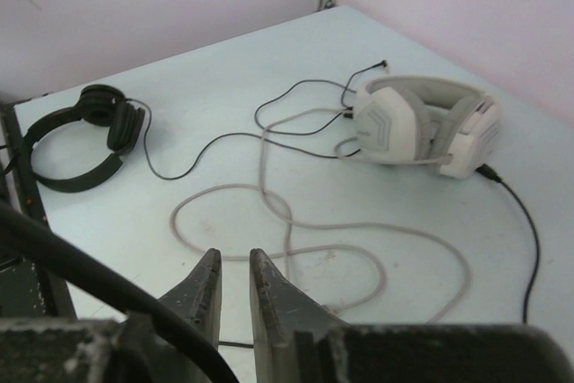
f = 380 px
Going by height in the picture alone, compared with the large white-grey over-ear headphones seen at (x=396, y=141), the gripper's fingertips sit lower.
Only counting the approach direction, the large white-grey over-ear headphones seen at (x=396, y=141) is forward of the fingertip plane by 0.253 m.
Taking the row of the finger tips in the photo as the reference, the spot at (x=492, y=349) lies below it.
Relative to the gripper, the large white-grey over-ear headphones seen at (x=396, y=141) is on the right.
